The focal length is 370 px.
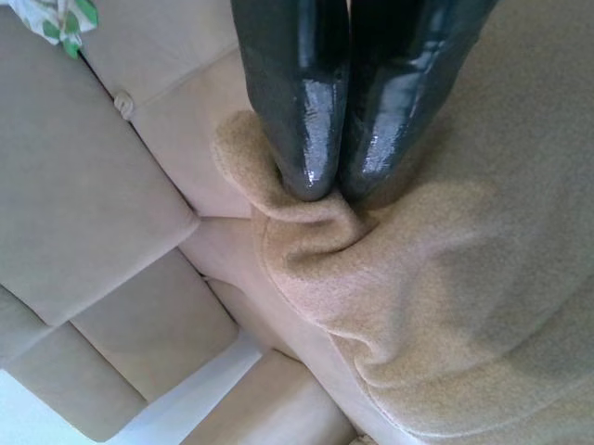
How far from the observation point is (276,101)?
2.41 inches

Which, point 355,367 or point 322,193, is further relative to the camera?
point 355,367

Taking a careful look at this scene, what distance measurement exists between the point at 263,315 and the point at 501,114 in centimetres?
100.8

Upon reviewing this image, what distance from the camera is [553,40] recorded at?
9.3 centimetres

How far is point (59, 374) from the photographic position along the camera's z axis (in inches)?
41.09

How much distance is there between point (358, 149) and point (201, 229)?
0.882 metres

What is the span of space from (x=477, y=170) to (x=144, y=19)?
21.14 inches

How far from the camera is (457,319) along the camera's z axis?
10.8 cm

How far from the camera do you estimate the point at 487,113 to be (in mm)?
92

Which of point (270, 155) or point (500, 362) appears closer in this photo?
point (270, 155)

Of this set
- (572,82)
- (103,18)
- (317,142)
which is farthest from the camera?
(103,18)

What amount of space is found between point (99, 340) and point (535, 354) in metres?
1.203

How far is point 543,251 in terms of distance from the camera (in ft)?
0.332

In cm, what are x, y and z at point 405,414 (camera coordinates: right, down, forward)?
(3.6, 6.3, 12.3)

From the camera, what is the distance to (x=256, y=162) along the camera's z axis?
84 mm

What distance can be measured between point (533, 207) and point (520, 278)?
0.022 meters

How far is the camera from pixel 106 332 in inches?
42.54

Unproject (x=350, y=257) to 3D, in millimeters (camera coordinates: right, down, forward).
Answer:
(14, 8, 96)

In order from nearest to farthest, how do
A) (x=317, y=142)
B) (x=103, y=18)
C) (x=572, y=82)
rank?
(x=317, y=142) < (x=572, y=82) < (x=103, y=18)

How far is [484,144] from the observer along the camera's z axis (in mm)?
92

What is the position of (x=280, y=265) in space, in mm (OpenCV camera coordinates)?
(-4, 11, 100)

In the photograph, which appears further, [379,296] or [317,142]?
[379,296]
